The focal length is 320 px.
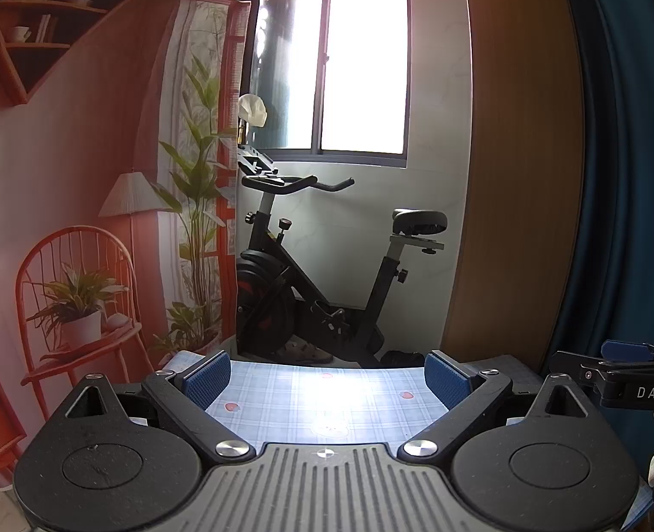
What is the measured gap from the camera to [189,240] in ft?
3.419

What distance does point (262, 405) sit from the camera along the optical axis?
0.560m

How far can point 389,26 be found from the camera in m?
1.416

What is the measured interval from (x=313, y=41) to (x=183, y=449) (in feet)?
6.582

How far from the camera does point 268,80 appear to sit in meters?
1.566

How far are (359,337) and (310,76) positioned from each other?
143.4 cm

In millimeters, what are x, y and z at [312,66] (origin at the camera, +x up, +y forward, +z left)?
(1146, 1587, 85)

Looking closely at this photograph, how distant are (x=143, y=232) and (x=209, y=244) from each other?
285 mm

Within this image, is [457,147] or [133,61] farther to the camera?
[457,147]

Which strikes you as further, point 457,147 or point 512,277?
point 457,147

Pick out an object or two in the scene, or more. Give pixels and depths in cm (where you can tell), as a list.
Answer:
- black exercise bike [298, 276]: 136.6 cm
- chair [76, 305]: 70.8 cm
- blue plaid cloth [289, 399]: 58.6 cm
- bright window [358, 69]
- wooden panel [516, 180]: 69.6 cm
- blue curtain [632, 180]

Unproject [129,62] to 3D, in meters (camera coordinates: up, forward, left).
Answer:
(0.602, 0.662, 0.577)

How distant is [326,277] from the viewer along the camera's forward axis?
1.669m

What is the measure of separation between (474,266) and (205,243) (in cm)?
89.3

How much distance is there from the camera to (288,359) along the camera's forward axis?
1.547 m

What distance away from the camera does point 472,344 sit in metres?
0.824

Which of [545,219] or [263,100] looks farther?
[263,100]

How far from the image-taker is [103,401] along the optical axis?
6.7 centimetres
